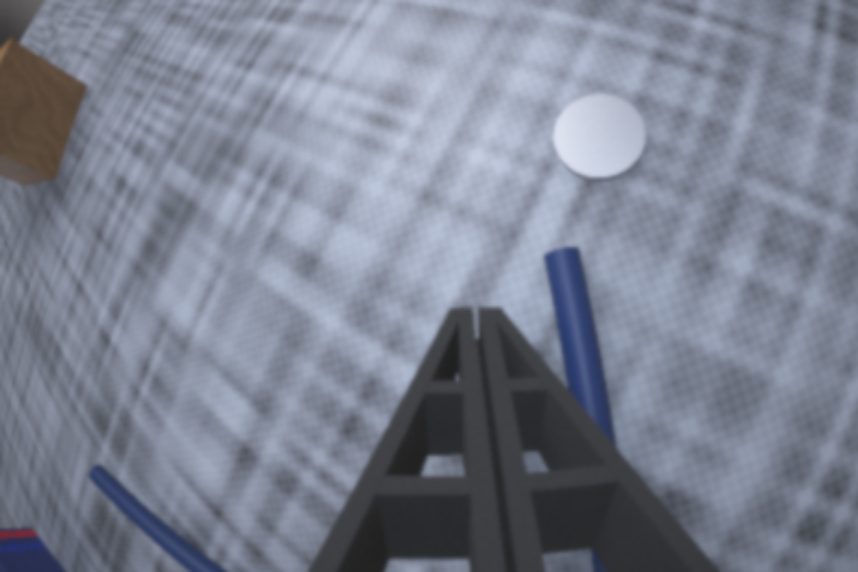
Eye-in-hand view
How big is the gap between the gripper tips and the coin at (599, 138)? 1.7in.
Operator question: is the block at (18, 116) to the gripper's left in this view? Yes.
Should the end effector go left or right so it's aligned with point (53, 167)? Left.
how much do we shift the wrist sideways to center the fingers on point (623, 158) 1.1in to the right.
